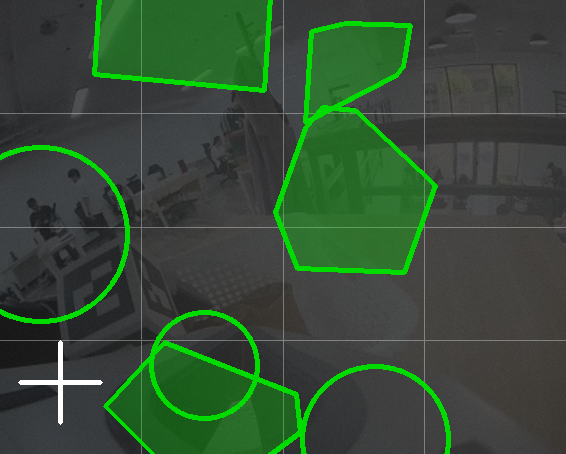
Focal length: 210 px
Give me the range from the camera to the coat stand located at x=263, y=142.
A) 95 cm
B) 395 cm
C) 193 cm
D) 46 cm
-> A
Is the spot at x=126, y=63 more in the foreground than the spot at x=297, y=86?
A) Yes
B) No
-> A
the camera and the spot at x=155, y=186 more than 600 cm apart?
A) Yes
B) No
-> B
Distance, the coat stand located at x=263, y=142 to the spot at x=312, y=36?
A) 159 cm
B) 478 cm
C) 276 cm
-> B
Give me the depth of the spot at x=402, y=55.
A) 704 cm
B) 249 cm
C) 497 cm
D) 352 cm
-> C
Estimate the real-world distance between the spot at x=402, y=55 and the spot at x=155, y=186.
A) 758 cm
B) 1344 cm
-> A
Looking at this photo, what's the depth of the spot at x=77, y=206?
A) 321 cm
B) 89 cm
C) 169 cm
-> A
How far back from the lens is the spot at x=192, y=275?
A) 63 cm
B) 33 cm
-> B
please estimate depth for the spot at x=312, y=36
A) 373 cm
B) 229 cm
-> A
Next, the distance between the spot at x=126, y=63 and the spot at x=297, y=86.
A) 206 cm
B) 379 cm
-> B
